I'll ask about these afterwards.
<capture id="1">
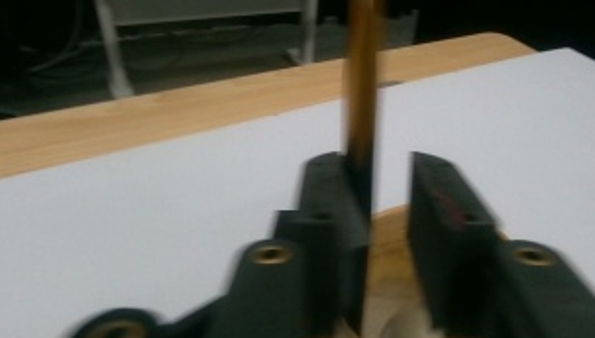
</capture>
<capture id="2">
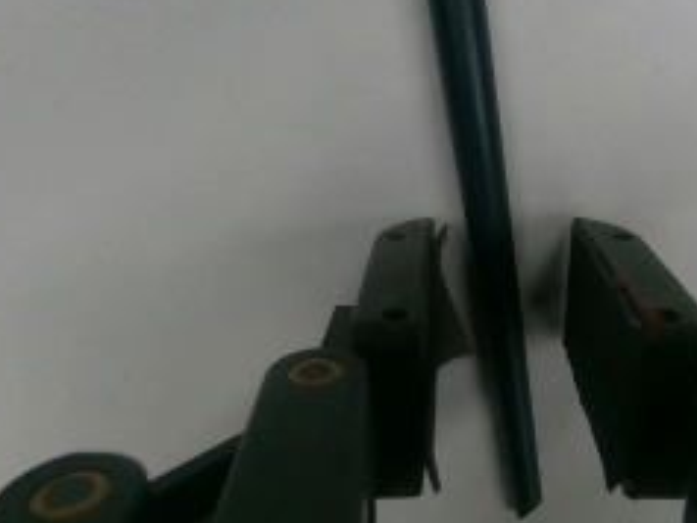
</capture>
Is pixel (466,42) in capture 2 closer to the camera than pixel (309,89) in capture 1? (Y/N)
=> Y
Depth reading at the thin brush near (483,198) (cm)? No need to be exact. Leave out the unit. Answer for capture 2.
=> 10
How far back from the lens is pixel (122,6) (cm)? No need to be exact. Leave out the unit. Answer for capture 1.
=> 147
